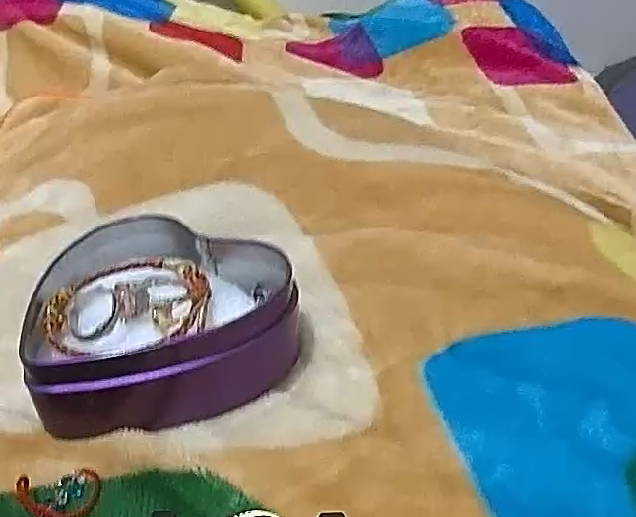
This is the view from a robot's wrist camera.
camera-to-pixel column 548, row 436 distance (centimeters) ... 18
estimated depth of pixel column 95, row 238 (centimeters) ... 25
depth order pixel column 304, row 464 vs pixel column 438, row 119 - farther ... pixel column 438, row 119
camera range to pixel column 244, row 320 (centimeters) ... 19
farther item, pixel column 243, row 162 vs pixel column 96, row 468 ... pixel column 243, row 162
